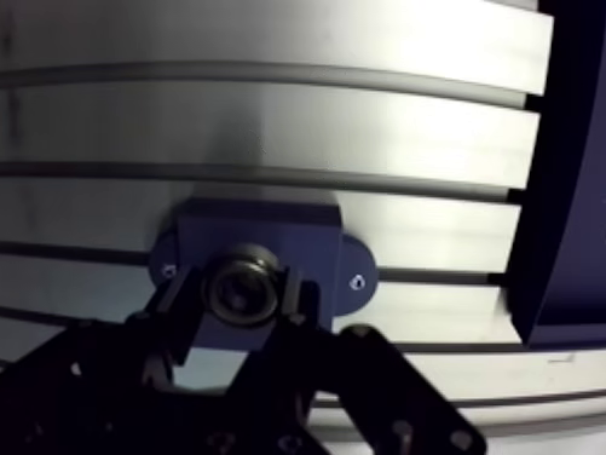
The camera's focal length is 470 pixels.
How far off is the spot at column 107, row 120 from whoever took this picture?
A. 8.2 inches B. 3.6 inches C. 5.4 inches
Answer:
A
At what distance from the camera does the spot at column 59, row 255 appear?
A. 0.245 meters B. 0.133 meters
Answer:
A
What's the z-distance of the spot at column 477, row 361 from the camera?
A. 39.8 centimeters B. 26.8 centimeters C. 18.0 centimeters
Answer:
B
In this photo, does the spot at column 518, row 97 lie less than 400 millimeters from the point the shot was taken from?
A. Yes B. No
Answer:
A
